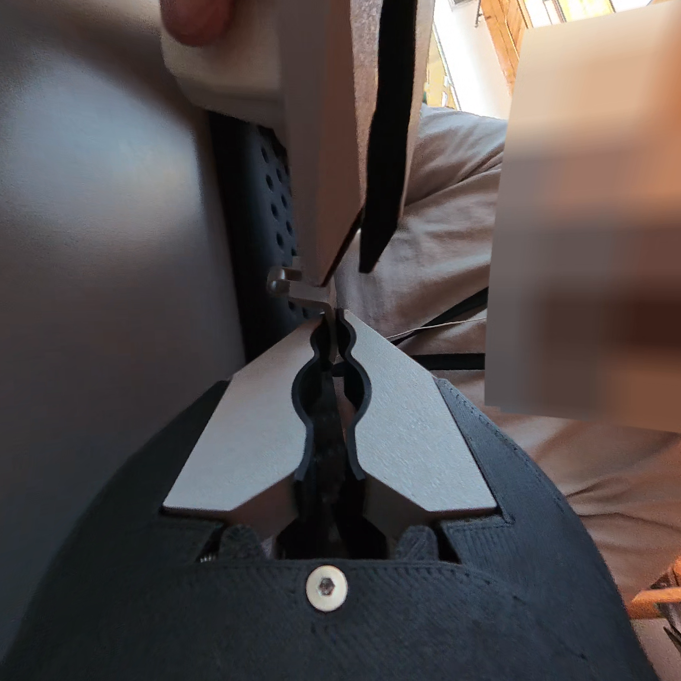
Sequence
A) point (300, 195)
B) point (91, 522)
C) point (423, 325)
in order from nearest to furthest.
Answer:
point (91, 522)
point (300, 195)
point (423, 325)

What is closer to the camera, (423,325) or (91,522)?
(91,522)

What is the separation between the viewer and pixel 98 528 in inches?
2.40

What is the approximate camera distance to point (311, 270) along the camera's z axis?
0.331 feet

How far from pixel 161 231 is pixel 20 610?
0.126 meters

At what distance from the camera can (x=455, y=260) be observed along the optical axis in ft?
1.126

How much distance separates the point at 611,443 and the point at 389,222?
27.5 centimetres

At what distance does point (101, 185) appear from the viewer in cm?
12.1

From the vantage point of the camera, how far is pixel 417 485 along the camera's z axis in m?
0.068

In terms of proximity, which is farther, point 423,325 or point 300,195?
point 423,325

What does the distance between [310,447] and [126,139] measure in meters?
0.144

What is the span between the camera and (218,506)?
6.4 centimetres

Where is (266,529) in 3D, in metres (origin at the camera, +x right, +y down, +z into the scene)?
(-0.015, 0.038, 0.070)

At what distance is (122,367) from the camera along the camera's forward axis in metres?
0.109

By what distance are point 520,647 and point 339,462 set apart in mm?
196

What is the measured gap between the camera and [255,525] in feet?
0.220

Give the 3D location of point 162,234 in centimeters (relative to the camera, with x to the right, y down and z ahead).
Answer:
(-7.4, -4.4, 14.6)

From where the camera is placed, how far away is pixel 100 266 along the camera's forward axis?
0.366 ft

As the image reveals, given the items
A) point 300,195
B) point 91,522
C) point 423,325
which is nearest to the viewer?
point 91,522

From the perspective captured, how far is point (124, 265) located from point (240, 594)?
113 millimetres

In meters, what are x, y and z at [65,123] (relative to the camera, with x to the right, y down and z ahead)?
(-0.088, -0.070, 0.112)

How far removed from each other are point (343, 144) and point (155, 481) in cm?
8.5
